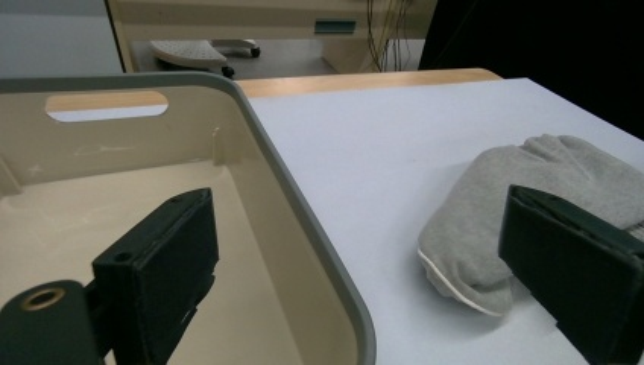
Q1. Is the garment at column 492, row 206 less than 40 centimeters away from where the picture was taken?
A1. yep

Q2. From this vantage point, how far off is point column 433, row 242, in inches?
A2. about 9.5 inches

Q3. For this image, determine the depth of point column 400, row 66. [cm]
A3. about 186.3 centimeters

